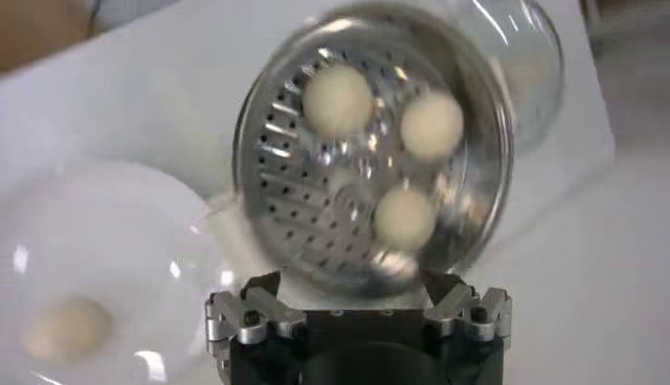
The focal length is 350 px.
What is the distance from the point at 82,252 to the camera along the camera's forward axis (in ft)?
1.474

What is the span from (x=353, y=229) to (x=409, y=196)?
77 millimetres

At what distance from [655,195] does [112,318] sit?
2.916ft

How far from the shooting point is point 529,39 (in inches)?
24.57

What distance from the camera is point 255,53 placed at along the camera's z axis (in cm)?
49.3

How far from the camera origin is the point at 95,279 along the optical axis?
0.458 metres

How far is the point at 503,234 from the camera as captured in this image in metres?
0.668

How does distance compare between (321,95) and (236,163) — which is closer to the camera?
(236,163)

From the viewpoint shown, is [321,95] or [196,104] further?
[196,104]

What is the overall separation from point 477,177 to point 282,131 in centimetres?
24.1

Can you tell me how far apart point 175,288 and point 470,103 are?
46.4cm

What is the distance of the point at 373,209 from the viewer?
41.3 centimetres

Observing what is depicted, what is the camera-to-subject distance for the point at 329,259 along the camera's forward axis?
0.409 meters

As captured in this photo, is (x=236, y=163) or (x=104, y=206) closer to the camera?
(x=236, y=163)

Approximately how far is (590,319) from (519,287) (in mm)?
100

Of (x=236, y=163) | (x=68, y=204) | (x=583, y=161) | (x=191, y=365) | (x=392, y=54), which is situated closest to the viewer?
(x=236, y=163)

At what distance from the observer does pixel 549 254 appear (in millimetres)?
586

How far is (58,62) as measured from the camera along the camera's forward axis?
16.53 inches

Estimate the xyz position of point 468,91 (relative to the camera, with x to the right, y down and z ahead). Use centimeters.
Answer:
(15.0, -12.3, 39.3)

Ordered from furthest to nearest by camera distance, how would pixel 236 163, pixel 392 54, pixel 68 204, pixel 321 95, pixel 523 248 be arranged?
pixel 523 248
pixel 68 204
pixel 392 54
pixel 321 95
pixel 236 163

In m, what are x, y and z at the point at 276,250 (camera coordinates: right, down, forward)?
(-0.068, 0.057, 0.386)

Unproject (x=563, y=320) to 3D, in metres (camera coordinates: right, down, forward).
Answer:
(0.323, 0.174, 0.487)

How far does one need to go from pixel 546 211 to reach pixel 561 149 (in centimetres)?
12.9
